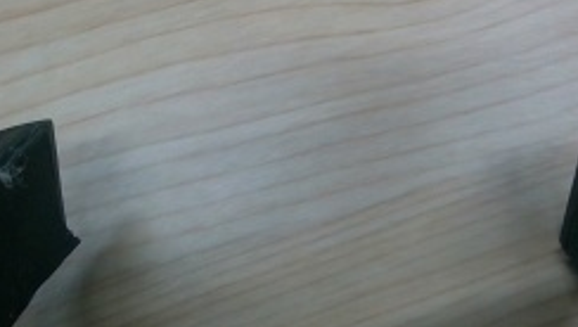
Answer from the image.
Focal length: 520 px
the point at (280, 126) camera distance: 0.113 meters
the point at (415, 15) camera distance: 0.122 meters
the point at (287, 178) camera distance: 0.108 meters
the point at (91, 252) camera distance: 0.105 meters
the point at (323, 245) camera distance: 0.103 meters
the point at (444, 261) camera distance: 0.101 meters
